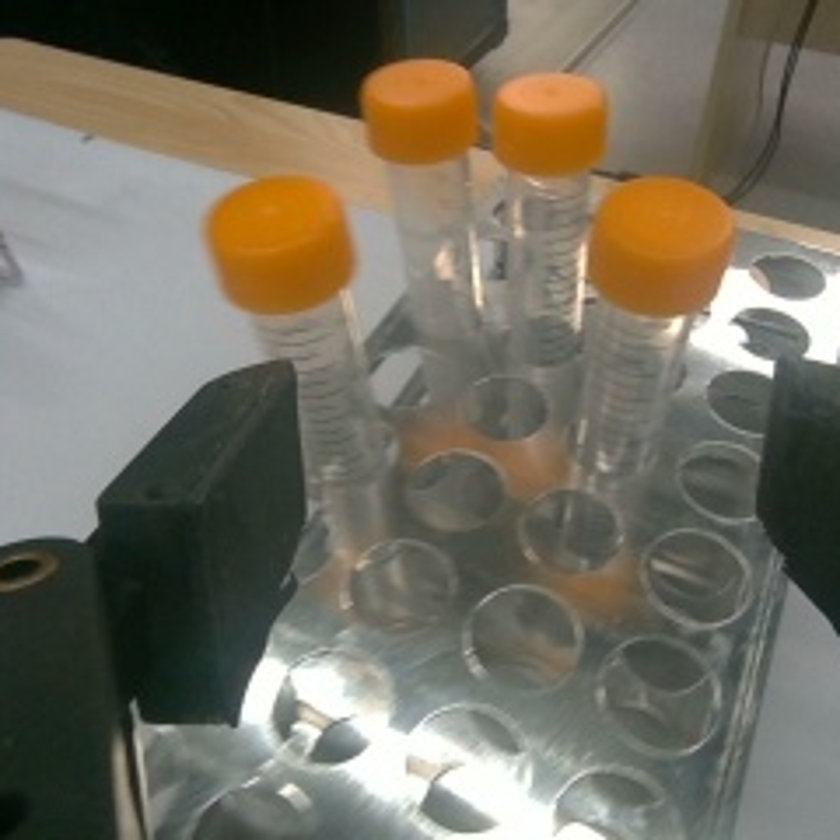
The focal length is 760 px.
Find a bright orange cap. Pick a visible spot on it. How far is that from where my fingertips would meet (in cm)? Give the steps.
Where the fingertips would meet: pixel (538, 464), depth: about 11.2 cm
Bright orange cap: pixel (663, 236), depth: about 10.9 cm
Ahead = object depth - fingertip depth = 10.9 - 11.2 = -0.3 cm
Right of the fingertips: about 1.8 cm
Down from the fingertips: about -3.3 cm
Straight-line distance = sqrt(ahead^2 + right^2 + down^2) = sqrt((-0.3)^2 + 1.8^2 + (-3.3)^2) = 3.8 cm
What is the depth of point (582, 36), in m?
2.078
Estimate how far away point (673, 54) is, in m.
2.005
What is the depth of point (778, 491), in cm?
9.7
